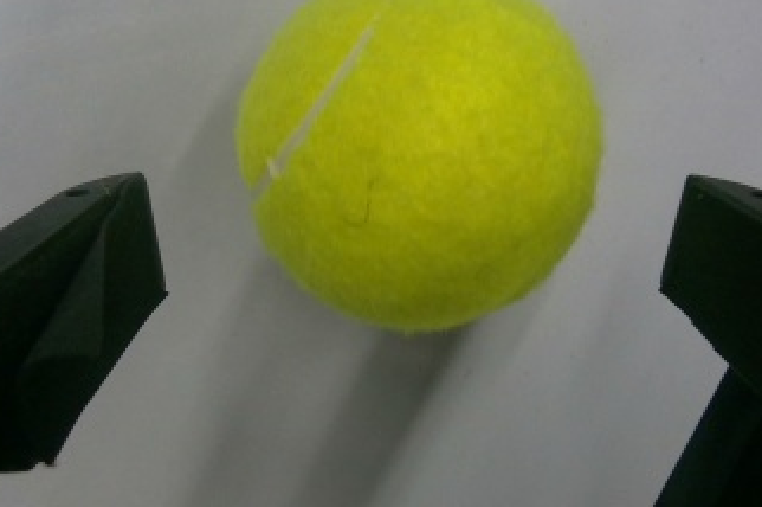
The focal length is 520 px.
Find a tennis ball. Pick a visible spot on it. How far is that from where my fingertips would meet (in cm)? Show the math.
Where the fingertips would meet: at (413, 200), depth ≈ 10.8 cm
Tennis ball: at (420, 145), depth ≈ 7.8 cm
Ahead = object depth - fingertip depth = 7.8 - 10.8 = -3.0 cm
Right of the fingertips ≈ 0.0 cm
Down from the fingertips ≈ -0.7 cm
Distance = √(ahead² + right² + down²) = √((-3.0)² + 0.0² + (-0.7)²) = 3.1 cm
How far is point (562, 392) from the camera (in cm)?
14.7
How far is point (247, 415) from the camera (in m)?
0.138
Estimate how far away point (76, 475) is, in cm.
13.4
